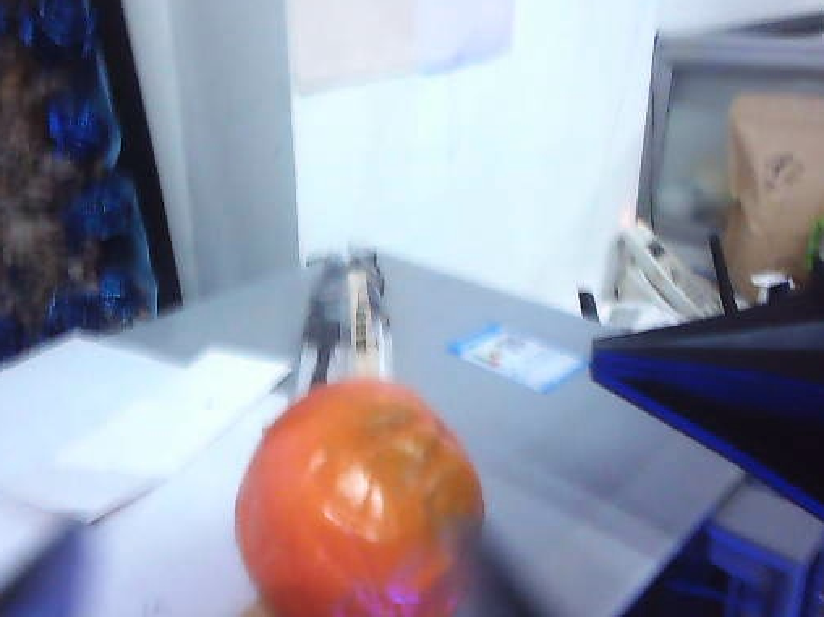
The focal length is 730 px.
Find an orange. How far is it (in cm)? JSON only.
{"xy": [360, 496], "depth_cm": 20.1}
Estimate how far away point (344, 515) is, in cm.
19.9
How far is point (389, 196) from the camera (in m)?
0.71
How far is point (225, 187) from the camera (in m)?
0.72
